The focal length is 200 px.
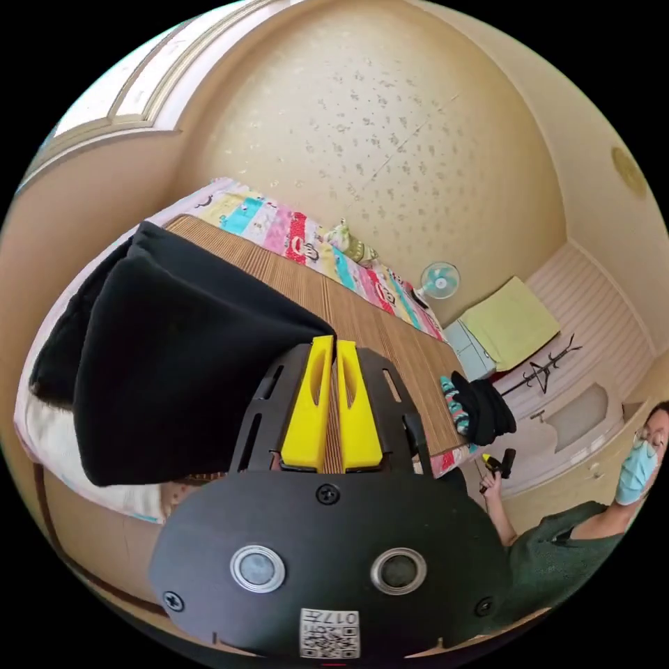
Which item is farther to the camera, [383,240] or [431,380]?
[383,240]

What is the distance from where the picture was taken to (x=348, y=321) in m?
0.905

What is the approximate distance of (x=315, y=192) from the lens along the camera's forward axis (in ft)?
4.366

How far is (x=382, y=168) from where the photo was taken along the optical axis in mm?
1208

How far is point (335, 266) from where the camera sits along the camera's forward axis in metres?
1.209

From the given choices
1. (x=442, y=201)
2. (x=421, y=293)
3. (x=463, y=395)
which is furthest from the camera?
(x=421, y=293)

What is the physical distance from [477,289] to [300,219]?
2.403 meters

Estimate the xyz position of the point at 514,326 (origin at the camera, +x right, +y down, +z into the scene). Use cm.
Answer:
(231.6, -19.3, 195.4)

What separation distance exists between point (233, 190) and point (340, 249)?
93.1 cm

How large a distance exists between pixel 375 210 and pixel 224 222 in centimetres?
127.3

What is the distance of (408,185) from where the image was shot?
1.311m

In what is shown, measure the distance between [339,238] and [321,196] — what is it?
16.76 inches

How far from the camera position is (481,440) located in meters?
0.830

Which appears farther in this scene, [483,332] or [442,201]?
[483,332]

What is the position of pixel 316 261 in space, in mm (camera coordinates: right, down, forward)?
(-129, -464, 1088)

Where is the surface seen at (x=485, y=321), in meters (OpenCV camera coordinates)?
(2.024, -0.269, 2.254)

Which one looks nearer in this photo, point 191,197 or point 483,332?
point 191,197

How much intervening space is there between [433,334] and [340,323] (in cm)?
109.7

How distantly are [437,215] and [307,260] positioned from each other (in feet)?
4.771

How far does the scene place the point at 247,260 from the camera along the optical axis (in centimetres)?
72.7

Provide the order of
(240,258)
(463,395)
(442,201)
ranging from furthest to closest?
1. (442,201)
2. (463,395)
3. (240,258)

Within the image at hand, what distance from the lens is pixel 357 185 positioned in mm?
1310

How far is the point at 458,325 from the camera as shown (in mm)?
2540
